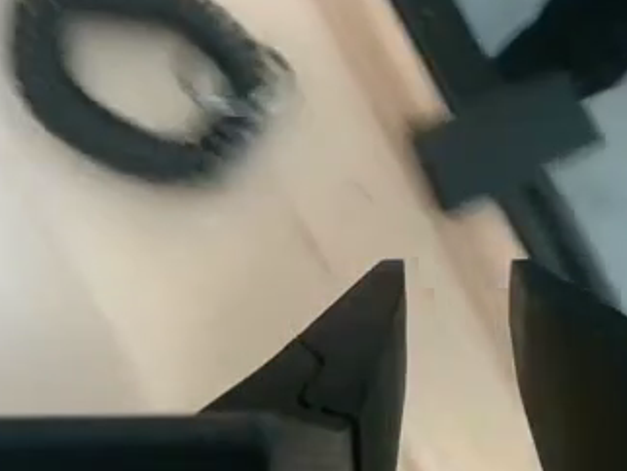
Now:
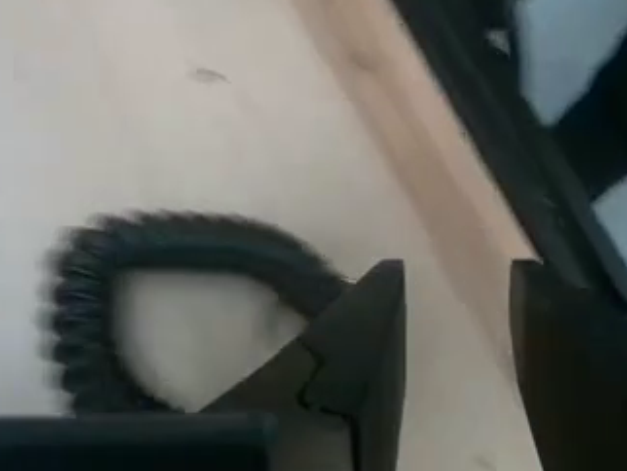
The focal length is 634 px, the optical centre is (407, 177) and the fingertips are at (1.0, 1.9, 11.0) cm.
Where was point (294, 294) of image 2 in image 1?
[212, 45]
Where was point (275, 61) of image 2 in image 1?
out of view
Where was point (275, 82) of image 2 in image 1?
out of view
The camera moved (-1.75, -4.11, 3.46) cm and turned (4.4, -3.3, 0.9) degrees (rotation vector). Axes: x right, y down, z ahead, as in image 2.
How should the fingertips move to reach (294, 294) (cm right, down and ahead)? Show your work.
In image 1: (212, 45)
Lens distortion: small
With the camera's turn undone = (212, 45) rotated by (-4.4, 3.3, -0.9) degrees = (252, 99)
Disparity in y = 99 - 294 = -195 px
Pixels from centre = 99 - 177 = -78 px
Depth = (focal length × move down - pixels from centre × move ahead) / disparity = (634 × (-4.11) - (-78) × 3.46) / (-195) = (-2605.74 - (-269.88)) / (-195) = -2335.86 / (-195) = 12.0 cm
Right of the camera = (x - centre x) × depth / focal length = (294 - 407) × 12.0 / 634 = -2.1 cm
Down from the camera = (y - centre y) × depth / focal length = (294 - 177) × 12.0 / 634 = 2.2 cm
Offset = (right, down, depth) - fingertips = (-2.1, 2.2, 12.0) - (1.0, 1.9, 11.0) = (-3.1, 0.3, 1.0) cm
Is that point where the fingertips would close? maybe
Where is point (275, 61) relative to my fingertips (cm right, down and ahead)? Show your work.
In image 1: out of view, so can't triangulate
Depth ≈ 13.5 cm
Right of the camera = (x - centre x) × depth / focal length = (275 - 407) × 13.5 / 634 = -2.8 cm
Down from the camera = (y - centre y) × depth / focal length = (61 - 177) × 13.5 / 634 = -2.5 cm
Offset = (right, down, depth) - fingertips = (-2.8, -2.5, 13.5) - (1.0, 1.9, 11.0) = (-3.8, -4.4, 2.5) cm
Is that point where the fingertips would close? no
